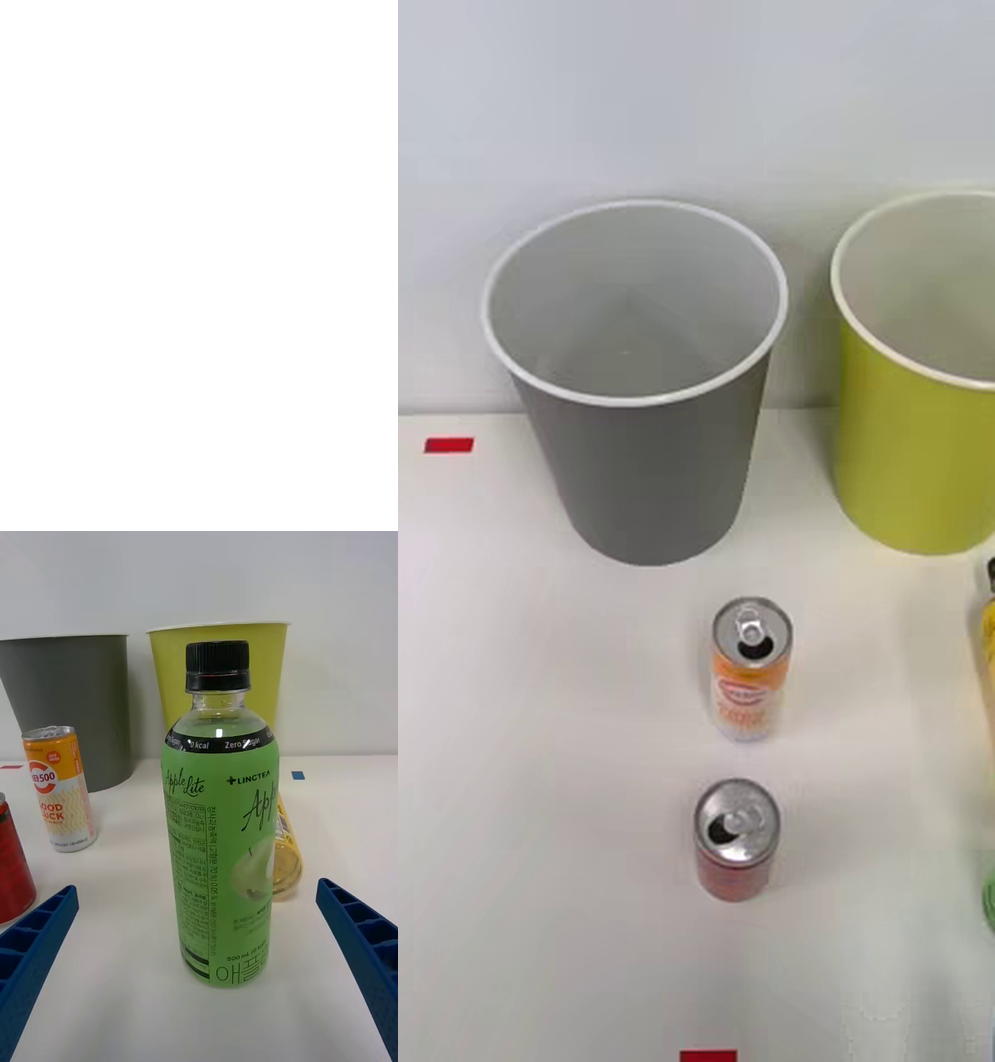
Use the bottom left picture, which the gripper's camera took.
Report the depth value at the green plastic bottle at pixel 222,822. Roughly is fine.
16 centimetres
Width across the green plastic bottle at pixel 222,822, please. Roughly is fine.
6 centimetres
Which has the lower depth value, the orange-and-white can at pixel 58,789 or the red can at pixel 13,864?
The red can
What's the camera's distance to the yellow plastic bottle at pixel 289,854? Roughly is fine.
26 centimetres
